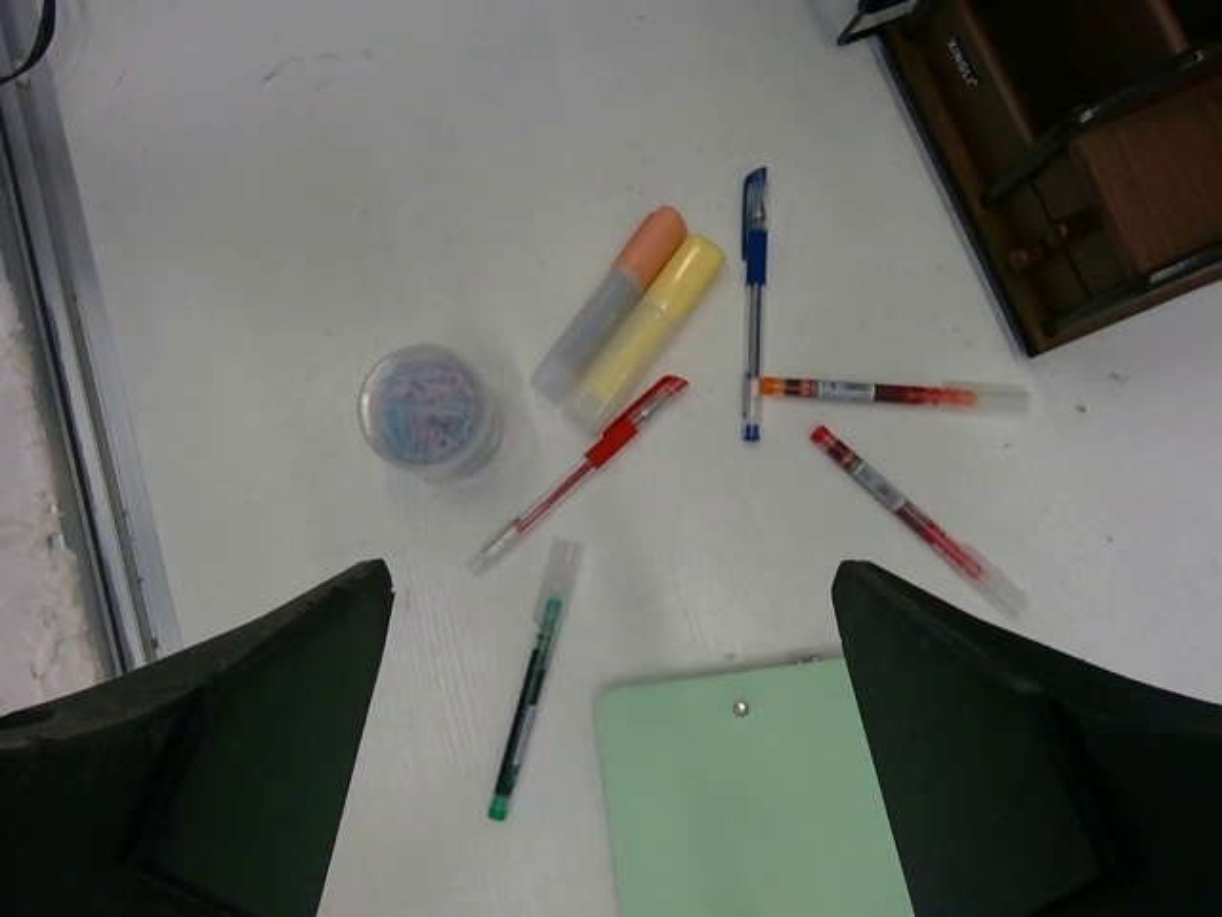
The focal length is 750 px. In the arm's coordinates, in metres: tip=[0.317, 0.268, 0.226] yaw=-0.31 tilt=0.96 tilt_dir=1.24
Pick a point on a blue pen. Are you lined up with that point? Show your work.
Blue pen: at (757, 182)
Where the gripper would land, going straight down: (602, 566)
Error right in the image ≈ 0.085 m
Error up in the image ≈ 0.204 m
Image right, in the arm's axes = (cos(yaw), sin(yaw)) = (cos(-0.31), sin(-0.31)) = (0.952, -0.305)
Image up, in the arm's axes = (-sin(yaw), cos(yaw)) = (0.305, 0.952)
Move = error right * image right + error up * image up = 0.085 * (0.952, -0.305) + 0.204 * (0.305, 0.952) = (0.143, 0.168) m
New position = tip + move = (0.317, 0.268) + (0.143, 0.168) = (0.460, 0.436) m
Length of the move = sqrt(0.143^2 + 0.168^2) = 0.221 m
Lined up (within 0.02 m)? 0.221 >= 0.02, so no
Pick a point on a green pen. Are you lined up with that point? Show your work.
Green pen: at (566, 553)
Where the gripper would land, going straight down: (602, 566)
Error right in the image ≈ -0.018 m
Error up in the image ≈ 0.007 m
Image right, in the arm's axes = (cos(yaw), sin(yaw)) = (cos(-0.31), sin(-0.31)) = (0.952, -0.305)
Image up, in the arm's axes = (-sin(yaw), cos(yaw)) = (0.305, 0.952)
Move = error right * image right + error up * image up = -0.018 * (0.952, -0.305) + 0.007 * (0.305, 0.952) = (-0.015, 0.012) m
New position = tip + move = (0.317, 0.268) + (-0.015, 0.012) = (0.302, 0.280) m
Length of the move = sqrt((-0.015)^2 + 0.012^2) = 0.019 m
Lined up (within 0.02 m)? 0.019 < 0.02, so yes
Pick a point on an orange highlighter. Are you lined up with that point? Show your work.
Orange highlighter: at (659, 237)
Where the gripper would land, going straight down: (602, 566)
Error right in the image ≈ 0.031 m
Error up in the image ≈ 0.168 m
Image right, in the arm's axes = (cos(yaw), sin(yaw)) = (cos(-0.31), sin(-0.31)) = (0.952, -0.305)
Image up, in the arm's axes = (-sin(yaw), cos(yaw)) = (0.305, 0.952)
Move = error right * image right + error up * image up = 0.031 * (0.952, -0.305) + 0.168 * (0.305, 0.952) = (0.081, 0.150) m
New position = tip + move = (0.317, 0.268) + (0.081, 0.150) = (0.398, 0.418) m
Length of the move = sqrt(0.081^2 + 0.150^2) = 0.170 m
Lined up (within 0.02 m)? 0.170 >= 0.02, so no
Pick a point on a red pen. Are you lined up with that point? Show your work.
Red pen: at (621, 430)
Where the gripper would land, going straight down: (602, 566)
Error right in the image ≈ 0.010 m
Error up in the image ≈ 0.069 m
Image right, in the arm's axes = (cos(yaw), sin(yaw)) = (cos(-0.31), sin(-0.31)) = (0.952, -0.305)
Image up, in the arm's axes = (-sin(yaw), cos(yaw)) = (0.305, 0.952)
Move = error right * image right + error up * image up = 0.010 * (0.952, -0.305) + 0.069 * (0.305, 0.952) = (0.031, 0.063) m
New position = tip + move = (0.317, 0.268) + (0.031, 0.063) = (0.348, 0.331) m
Length of the move = sqrt(0.031^2 + 0.063^2) = 0.070 m
Lined up (within 0.02 m)? 0.070 >= 0.02, so no
